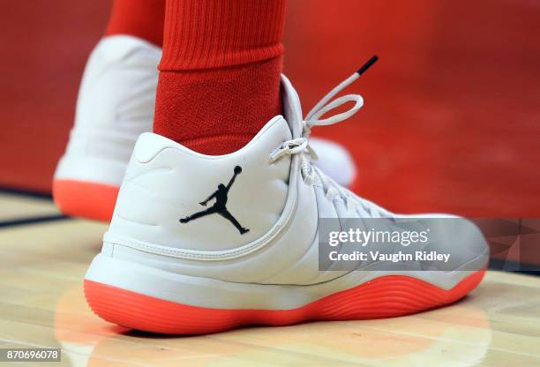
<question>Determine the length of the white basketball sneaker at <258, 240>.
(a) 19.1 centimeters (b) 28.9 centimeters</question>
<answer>(b) 28.9 centimeters</answer>
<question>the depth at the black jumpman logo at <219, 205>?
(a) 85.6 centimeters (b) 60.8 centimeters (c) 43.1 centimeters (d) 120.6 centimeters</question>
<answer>(a) 85.6 centimeters</answer>
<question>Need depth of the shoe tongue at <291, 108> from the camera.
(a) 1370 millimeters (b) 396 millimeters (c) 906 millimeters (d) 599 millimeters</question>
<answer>(c) 906 millimeters</answer>
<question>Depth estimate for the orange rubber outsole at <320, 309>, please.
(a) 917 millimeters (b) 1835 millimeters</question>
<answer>(a) 917 millimeters</answer>
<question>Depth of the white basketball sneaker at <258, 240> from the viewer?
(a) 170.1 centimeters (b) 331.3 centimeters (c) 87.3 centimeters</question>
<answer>(c) 87.3 centimeters</answer>
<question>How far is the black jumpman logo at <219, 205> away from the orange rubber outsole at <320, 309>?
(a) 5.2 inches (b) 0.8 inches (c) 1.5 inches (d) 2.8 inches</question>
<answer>(a) 5.2 inches</answer>
